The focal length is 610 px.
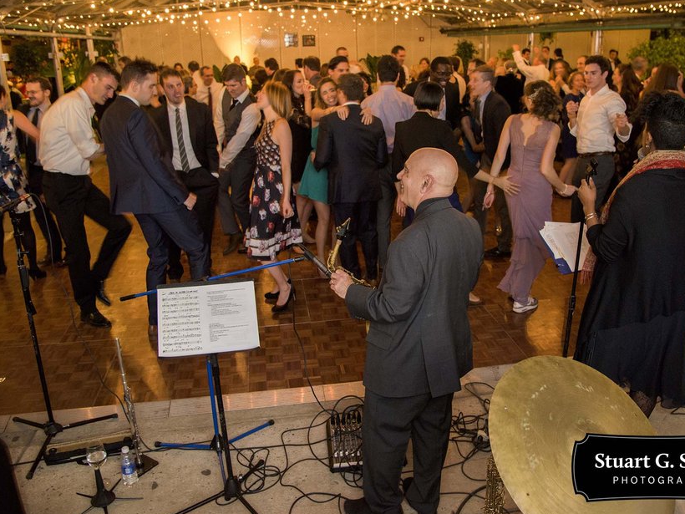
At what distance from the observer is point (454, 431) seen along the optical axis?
329cm

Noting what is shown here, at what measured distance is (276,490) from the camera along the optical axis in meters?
2.91

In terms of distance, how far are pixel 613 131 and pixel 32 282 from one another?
5.18m

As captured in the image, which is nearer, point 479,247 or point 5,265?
point 479,247

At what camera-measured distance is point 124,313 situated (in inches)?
191

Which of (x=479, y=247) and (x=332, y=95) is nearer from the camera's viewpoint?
(x=479, y=247)

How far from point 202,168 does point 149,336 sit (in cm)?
155

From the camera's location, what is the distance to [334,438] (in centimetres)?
311

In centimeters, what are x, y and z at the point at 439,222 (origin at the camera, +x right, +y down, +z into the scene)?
(35, -12, 220)

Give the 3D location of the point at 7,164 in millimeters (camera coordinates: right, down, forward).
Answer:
(-2737, -760, 4986)

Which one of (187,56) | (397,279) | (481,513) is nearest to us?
(397,279)

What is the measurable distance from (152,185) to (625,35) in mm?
18304

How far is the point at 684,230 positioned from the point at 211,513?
96.1 inches

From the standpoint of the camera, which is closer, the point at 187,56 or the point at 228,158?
the point at 228,158

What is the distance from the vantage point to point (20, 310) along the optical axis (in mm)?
4877

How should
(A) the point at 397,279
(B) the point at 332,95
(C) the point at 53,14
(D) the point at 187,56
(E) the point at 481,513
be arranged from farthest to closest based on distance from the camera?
(D) the point at 187,56 → (C) the point at 53,14 → (B) the point at 332,95 → (E) the point at 481,513 → (A) the point at 397,279

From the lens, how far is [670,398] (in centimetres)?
299

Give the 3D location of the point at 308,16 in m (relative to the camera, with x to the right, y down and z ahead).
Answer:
(-1.22, -8.70, 21.82)

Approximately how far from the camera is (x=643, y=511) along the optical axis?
145 centimetres

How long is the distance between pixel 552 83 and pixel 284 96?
5970 millimetres

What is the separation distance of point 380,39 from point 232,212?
1865 centimetres

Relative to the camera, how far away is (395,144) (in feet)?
14.9

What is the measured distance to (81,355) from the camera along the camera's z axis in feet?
13.7
